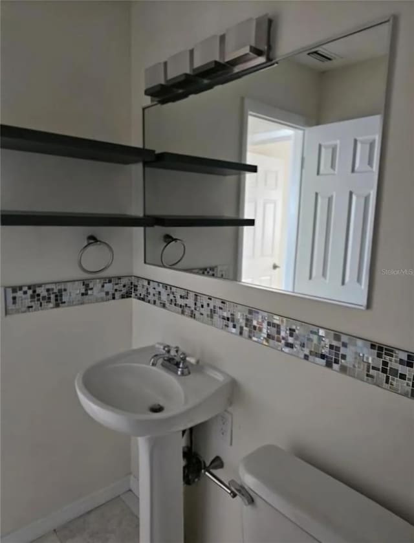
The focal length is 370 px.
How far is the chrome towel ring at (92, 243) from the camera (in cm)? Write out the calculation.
Opposite edges: (104, 241), (87, 274)
Real size ≈ 17.5 cm
Apparent size = √((104 - 87)² + (274 - 241)²) = 37 px
Distance = focal length × real size / apparent size = 370 × 17.5 / 37 = 175.0 cm
